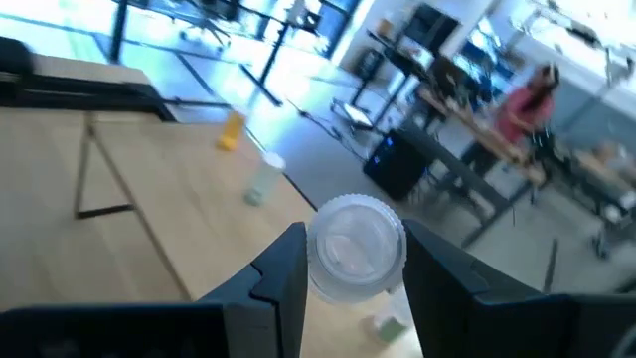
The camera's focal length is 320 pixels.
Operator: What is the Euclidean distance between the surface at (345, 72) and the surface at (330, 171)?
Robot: 3.1 m
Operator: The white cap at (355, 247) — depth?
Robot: 0.1 m
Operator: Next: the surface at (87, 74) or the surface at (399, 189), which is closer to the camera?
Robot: the surface at (87, 74)
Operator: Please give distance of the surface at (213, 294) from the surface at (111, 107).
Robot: 0.7 m
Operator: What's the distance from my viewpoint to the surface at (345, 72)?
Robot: 5.3 m
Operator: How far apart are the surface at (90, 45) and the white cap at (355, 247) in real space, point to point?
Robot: 2.9 m
